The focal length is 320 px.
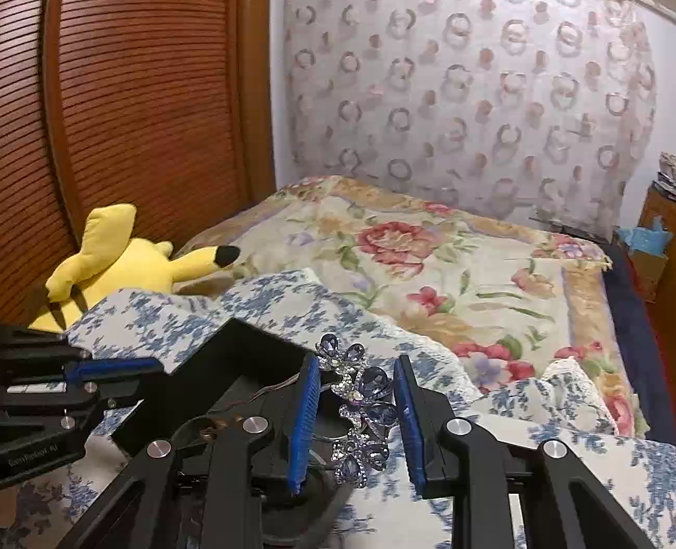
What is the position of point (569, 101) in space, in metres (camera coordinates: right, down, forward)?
(1.238, -0.965, 1.224)

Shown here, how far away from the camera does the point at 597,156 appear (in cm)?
126.9

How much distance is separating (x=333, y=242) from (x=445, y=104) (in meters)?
1.218

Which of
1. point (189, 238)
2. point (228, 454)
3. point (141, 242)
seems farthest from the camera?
point (189, 238)

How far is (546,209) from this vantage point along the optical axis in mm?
1607

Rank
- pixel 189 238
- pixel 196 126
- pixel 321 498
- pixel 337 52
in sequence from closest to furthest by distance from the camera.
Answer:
pixel 321 498 < pixel 196 126 < pixel 189 238 < pixel 337 52

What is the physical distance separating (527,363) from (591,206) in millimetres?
1504

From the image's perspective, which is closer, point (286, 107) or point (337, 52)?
point (337, 52)

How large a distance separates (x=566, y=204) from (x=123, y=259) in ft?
6.740

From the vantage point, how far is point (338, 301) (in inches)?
25.79

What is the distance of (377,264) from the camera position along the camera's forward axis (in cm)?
90.1

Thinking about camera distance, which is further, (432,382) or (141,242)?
(141,242)

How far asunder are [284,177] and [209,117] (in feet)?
4.342

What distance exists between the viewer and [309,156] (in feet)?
6.988

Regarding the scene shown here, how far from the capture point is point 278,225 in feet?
3.433

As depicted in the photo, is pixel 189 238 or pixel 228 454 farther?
pixel 189 238

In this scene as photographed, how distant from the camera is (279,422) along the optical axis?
83 mm

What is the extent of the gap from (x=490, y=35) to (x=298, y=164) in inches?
60.74

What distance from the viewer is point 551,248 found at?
0.954 meters

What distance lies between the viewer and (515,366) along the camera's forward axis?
21.56 inches

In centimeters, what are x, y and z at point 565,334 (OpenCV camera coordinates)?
(55.0, 14.3, 62.8)

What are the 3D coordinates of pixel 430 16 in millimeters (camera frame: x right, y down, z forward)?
(490, -1464, 1324)

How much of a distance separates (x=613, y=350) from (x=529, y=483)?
0.814 meters
